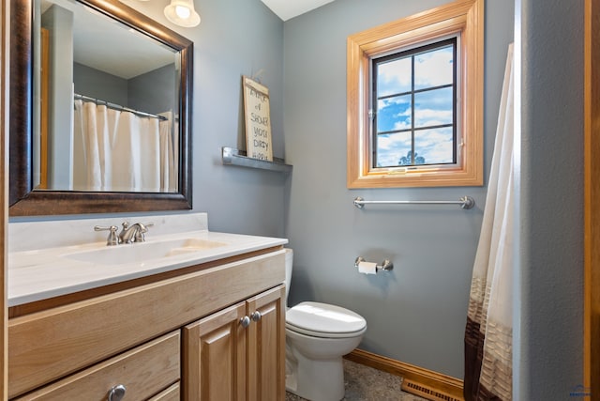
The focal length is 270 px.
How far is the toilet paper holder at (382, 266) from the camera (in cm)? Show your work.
Endpoints: (354, 263), (393, 267)
True size ~ 24.3 cm
Size in the image = sqrt((393 - 354)**2 + (267 - 263)**2) = 39 px
Depth = focal length * true size / size in the image = 270 * 24.3 / 39 = 168.2 cm
